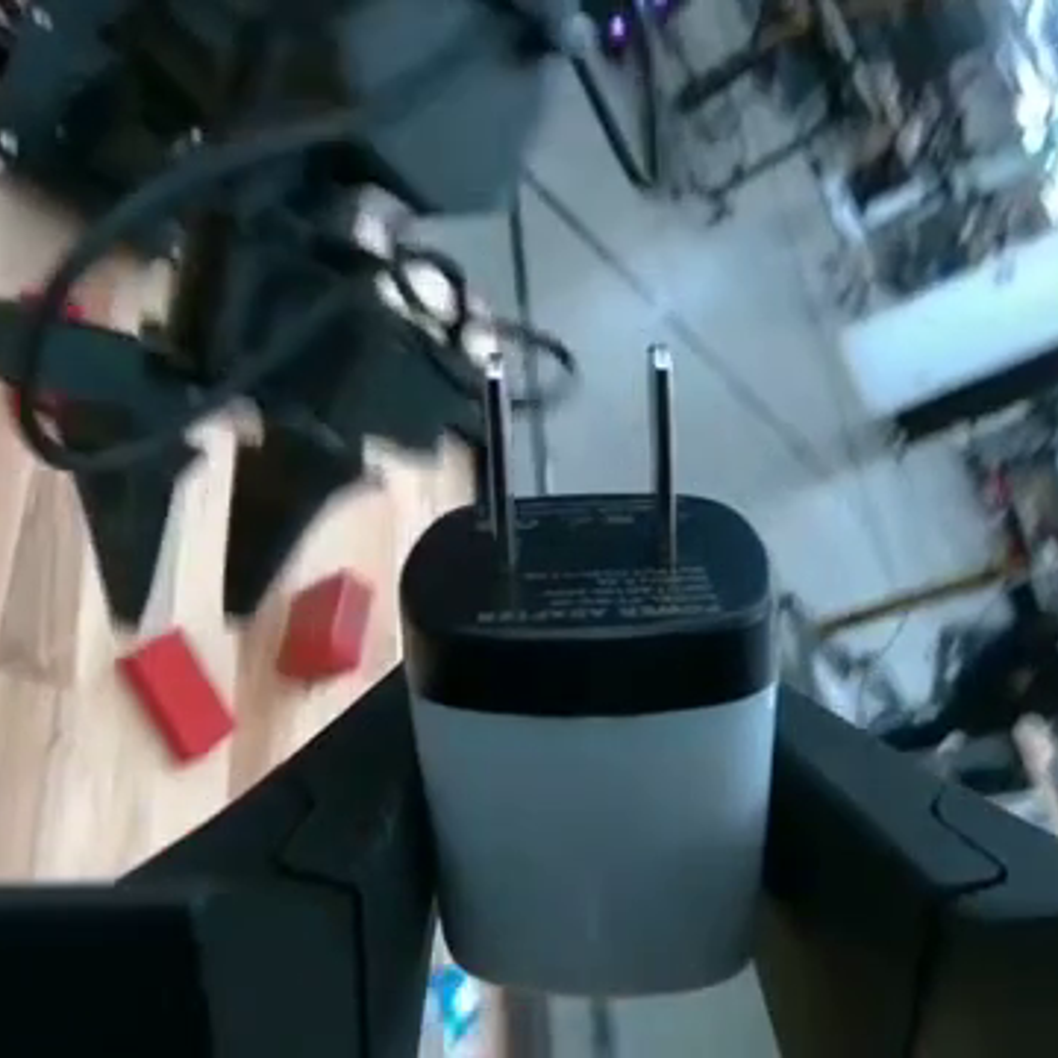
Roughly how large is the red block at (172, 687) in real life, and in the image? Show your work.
Actual size ~ 6.1 cm
Edges: (147, 645), (210, 747)
Size in pixels = sqrt((210 - 147)**2 + (747 - 645)**2) = 120 px
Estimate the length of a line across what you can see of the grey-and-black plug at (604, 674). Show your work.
Actual size ~ 2.9 cm
Edges: (414, 690), (774, 660)
Size in pixels = sqrt((774 - 414)**2 + (690 - 660)**2) = 361 px
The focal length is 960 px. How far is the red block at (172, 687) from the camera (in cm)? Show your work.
Depth = focal length * actual size / size in pixels = 960 * 6.1 / 120 = 48.8 cm
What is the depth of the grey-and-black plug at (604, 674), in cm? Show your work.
Depth = focal length * actual size / size in pixels = 960 * 2.9 / 361 = 7.7 cm
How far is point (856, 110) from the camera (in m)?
4.895
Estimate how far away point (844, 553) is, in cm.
467.0
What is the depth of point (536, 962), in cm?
8.1
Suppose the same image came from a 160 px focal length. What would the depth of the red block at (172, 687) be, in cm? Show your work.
Depth = focal length * actual size / size in pixels = 160 * 6.1 / 120 = 8.1 cm
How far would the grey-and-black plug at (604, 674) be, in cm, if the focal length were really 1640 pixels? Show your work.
Depth = focal length * actual size / size in pixels = 1640 * 2.9 / 361 = 13.2 cm
